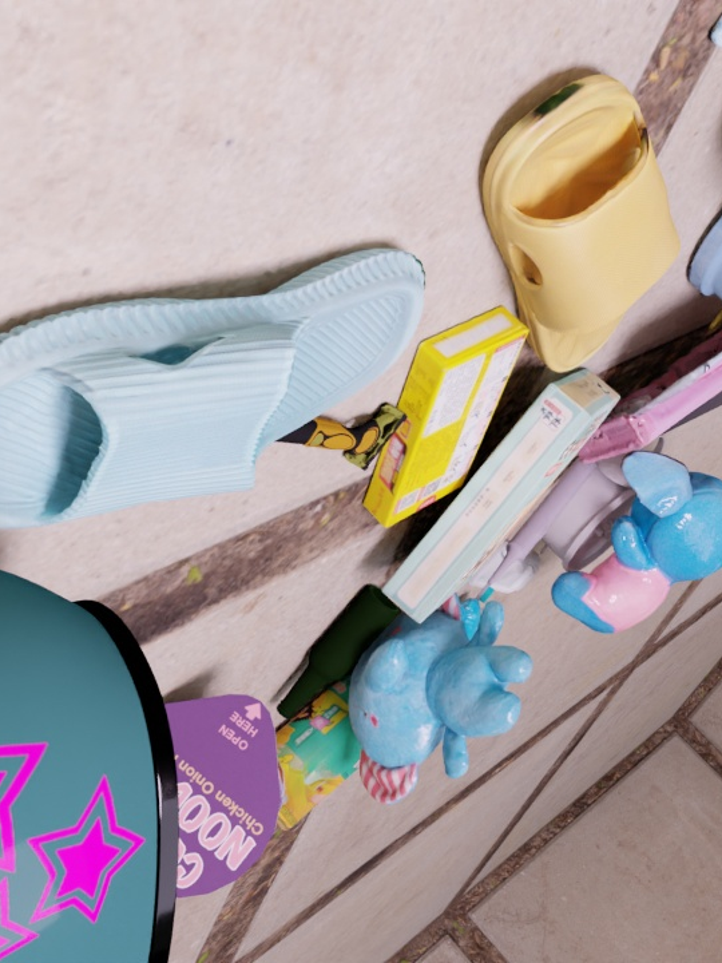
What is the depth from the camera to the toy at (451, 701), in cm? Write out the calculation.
Edges: (401, 617), (399, 800)
Real size across the line of sight ≈ 14.0 cm
Apparent size = √((401 - 399)² + (800 - 617)²) = 183 px
Focal length ≈ 1230 px
Depth = focal length × real size / apparent size = 1230 × 14.0 / 183 = 94.1 cm
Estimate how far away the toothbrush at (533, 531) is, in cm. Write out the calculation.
Edges: (596, 464), (482, 600)
Real size across the line of sight ≈ 14.9 cm
Apparent size = √((596 - 482)² + (600 - 464)²) = 177 px
Depth = focal length × real size / apparent size = 1230 × 14.9 / 177 = 103.5 cm
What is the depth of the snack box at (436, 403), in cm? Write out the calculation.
Edges: (486, 311), (392, 525)
Real size across the line of sight ≈ 14.8 cm
Apparent size = √((486 - 392)² + (525 - 311)²) = 234 px
Depth = focal length × real size / apparent size = 1230 × 14.8 / 234 = 77.8 cm
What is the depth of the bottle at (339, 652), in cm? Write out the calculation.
Edges: (385, 594), (283, 717)
Real size across the line of sight ≈ 12.2 cm
Apparent size = √((385 - 283)² + (717 - 594)²) = 160 px
Depth = focal length × real size / apparent size = 1230 × 12.2 / 160 = 93.8 cm
